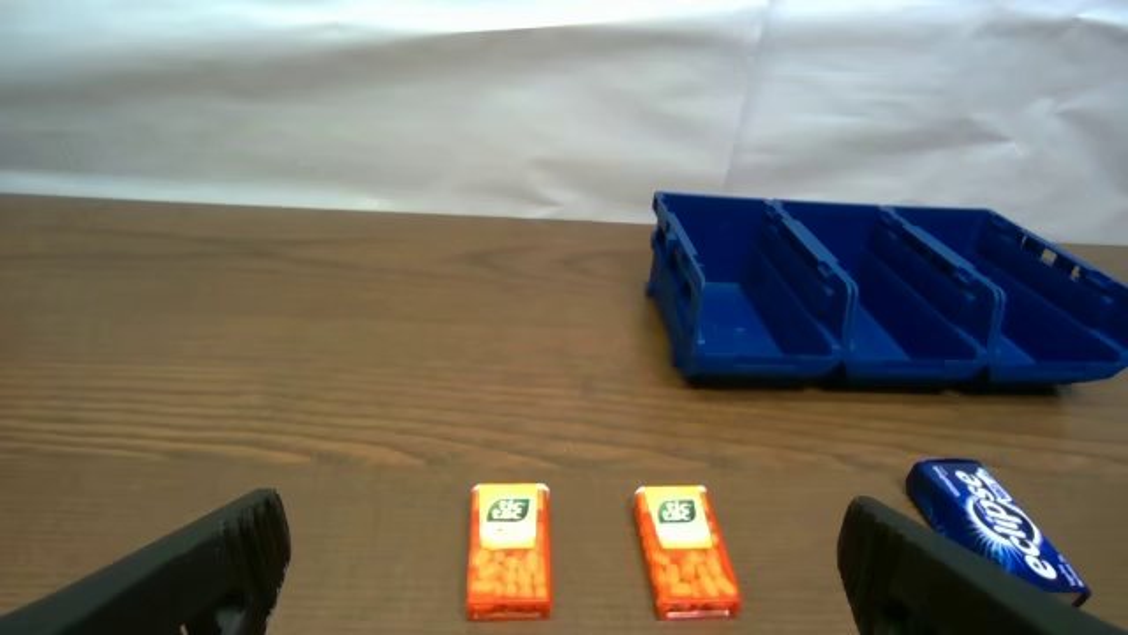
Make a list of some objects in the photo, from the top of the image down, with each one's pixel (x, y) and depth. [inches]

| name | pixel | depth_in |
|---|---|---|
| blue plastic bin | [739, 288] | 19.3 |
| blue plastic bin | [922, 313] | 16.3 |
| blue plastic bin | [1063, 320] | 15.7 |
| blue gum pack | [959, 498] | 11.1 |
| orange tic tac box | [508, 574] | 9.8 |
| orange tic tac box | [691, 575] | 10.0 |

